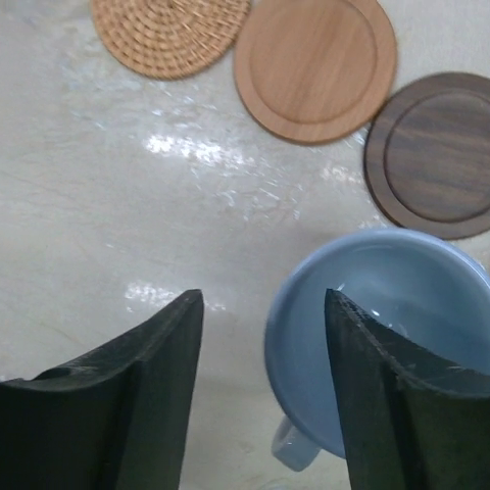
In the gripper's forward direction, the gap from the tips to the dark brown coaster at (452, 152) measures 0.096 meters.
For the fingers to line up with the pale blue cup, the hand should shift 0.057 meters right.
The axial distance from the jaws to the pale blue cup is 0.011 meters.
With the gripper as reference, the dark brown coaster at (452, 152) sits to the right.
